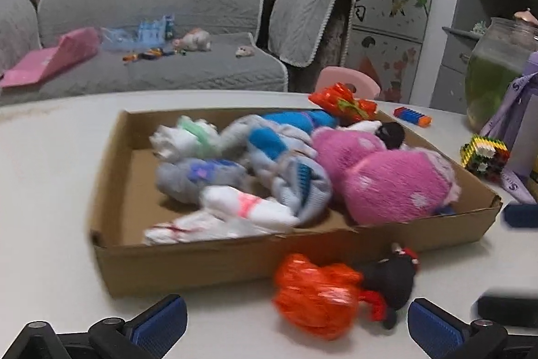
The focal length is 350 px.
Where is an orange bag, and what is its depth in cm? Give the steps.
Location: (317, 298)
Edges: (278, 288), (358, 307)
Apparent size = sqrt((358 - 278)**2 + (307 - 288)**2) = 82 px
Real size ~ 4.4 cm
Distance = focal length * real size / apparent size = 350 * 4.4 / 82 = 18.8 cm
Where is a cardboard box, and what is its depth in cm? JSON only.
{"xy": [128, 202], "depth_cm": 26.9}
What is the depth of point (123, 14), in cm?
124.8
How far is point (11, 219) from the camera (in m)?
0.23
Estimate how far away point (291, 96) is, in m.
0.60
